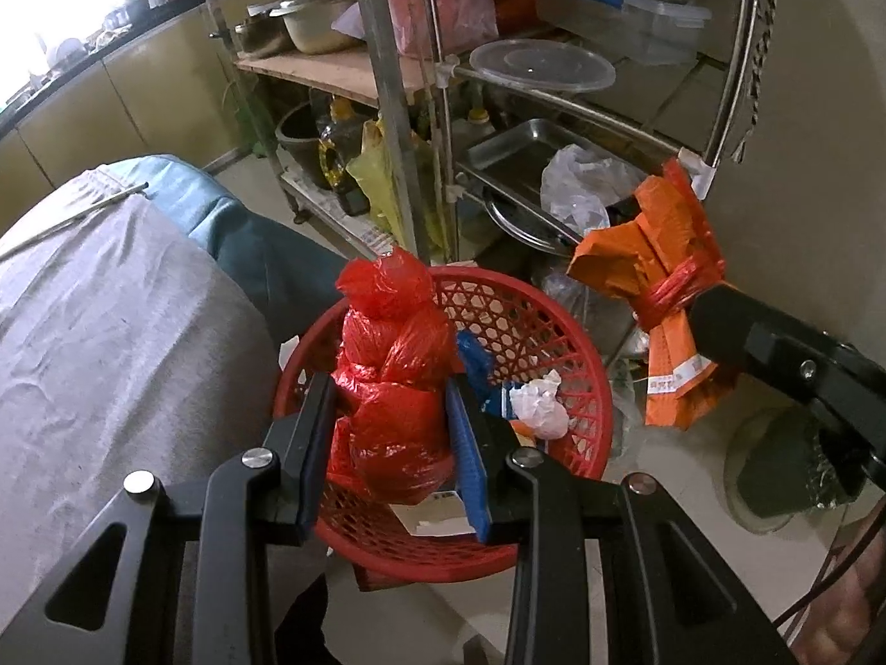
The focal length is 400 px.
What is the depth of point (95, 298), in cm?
31.5
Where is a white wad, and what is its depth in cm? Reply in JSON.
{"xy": [541, 401], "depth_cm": 26.5}
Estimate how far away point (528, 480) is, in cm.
7.1
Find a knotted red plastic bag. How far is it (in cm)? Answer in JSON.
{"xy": [393, 389], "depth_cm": 11.2}
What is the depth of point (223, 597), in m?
0.043
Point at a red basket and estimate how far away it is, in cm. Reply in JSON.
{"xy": [567, 356], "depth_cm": 27.5}
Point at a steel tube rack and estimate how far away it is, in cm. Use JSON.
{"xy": [439, 67], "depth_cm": 40.7}
